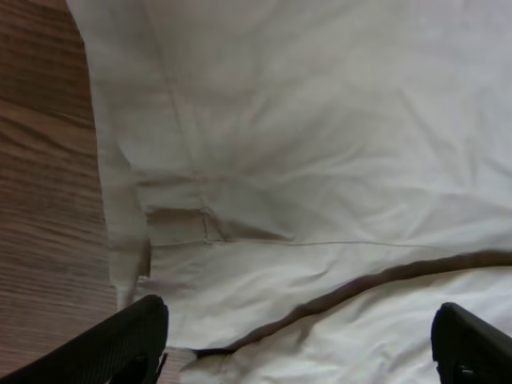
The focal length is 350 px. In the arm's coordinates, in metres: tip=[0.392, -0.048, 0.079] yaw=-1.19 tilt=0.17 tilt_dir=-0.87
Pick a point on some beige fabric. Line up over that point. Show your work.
Beige fabric: pixel (365, 160)
Going straight down, the gripper lands at: (273, 194)
Error right in the picture ≈ 0.046 m
Error up in the picture ≈ 0.016 m
Picture right, in the arm's axes = (cos(yaw), sin(yaw)) = (cos(-1.19), sin(-1.19)) = (0.372, -0.928)
Picture up, in the arm's axes = (-sin(yaw), cos(yaw)) = (0.928, 0.372)
Move = error right × picture right + error up × picture up = 0.046 × (0.372, -0.928) + 0.016 × (0.928, 0.372) = (0.032, -0.037) m
Goal = tip + move = (0.392, -0.048) + (0.032, -0.037) = (0.424, -0.085) m
Length of the move = √(0.032² + (-0.037)²) = 0.049 m
Lined up before the move (within 0.02 m)? 0.049 ≥ 0.02, so no
